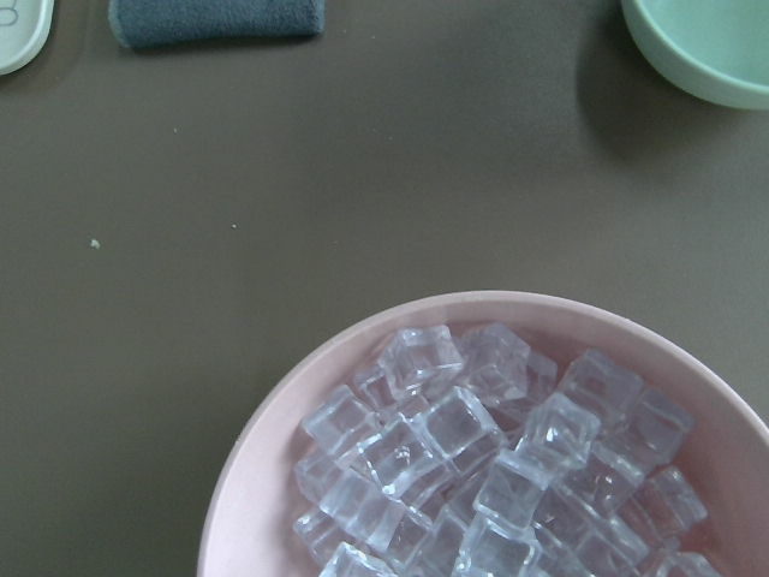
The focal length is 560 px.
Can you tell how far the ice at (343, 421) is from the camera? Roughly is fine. approx. 22 centimetres
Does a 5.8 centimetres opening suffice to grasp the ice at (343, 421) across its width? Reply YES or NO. YES
